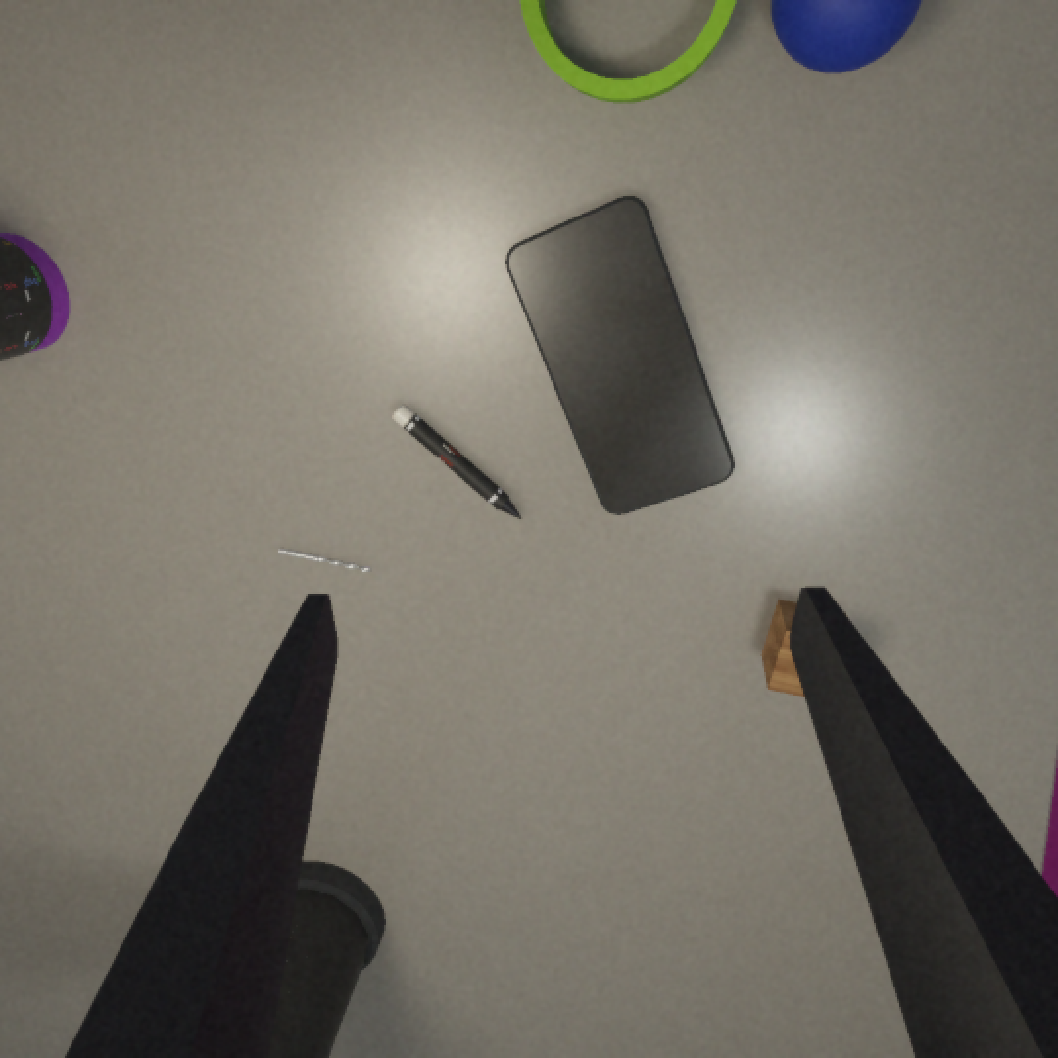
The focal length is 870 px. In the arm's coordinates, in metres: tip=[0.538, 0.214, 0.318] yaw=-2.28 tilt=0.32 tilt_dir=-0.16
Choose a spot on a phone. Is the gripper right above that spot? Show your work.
Phone: at (622, 357)
Spot straight below the gripper: (627, 354)
Error right in the picture ≈ -0.002 m
Error up in the picture ≈ -0.002 m
Picture right, in the arm's axes = (cos(yaw), sin(yaw)) = (cos(-2.28), sin(-2.28)) = (-0.651, -0.759)
Picture up, in the arm's axes = (-sin(yaw), cos(yaw)) = (0.759, -0.651)
Move = error right × picture right + error up × picture up = -0.002 × (-0.651, -0.759) + (-0.002) × (0.759, -0.651) = (0.000, 0.003) m
Target = tip + move = (0.538, 0.214) + (0.000, 0.003) = (0.538, 0.217) m
Distance to move = √(0.000² + 0.003²) = 0.003 m
Lined up (within 0.02 m)? 0.003 < 0.02, so yes
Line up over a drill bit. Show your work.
Drill bit: at (322, 559)
Spot straight below the gripper: (627, 354)
Error right in the picture ≈ -0.175 m
Error up in the picture ≈ -0.124 m
Picture right, in the arm's axes = (cos(yaw), sin(yaw)) = (cos(-2.28), sin(-2.28)) = (-0.651, -0.759)
Picture up, in the arm's axes = (-sin(yaw), cos(yaw)) = (0.759, -0.651)
Move = error right × picture right + error up × picture up = -0.175 × (-0.651, -0.759) + (-0.124) × (0.759, -0.651) = (0.020, 0.214) m
Target = tip + move = (0.538, 0.214) + (0.020, 0.214) = (0.558, 0.428) m
Distance to move = √(0.020² + 0.214²) = 0.215 m
Lined up to begin with (within 0.02 m)? 0.215 ≥ 0.02, so no
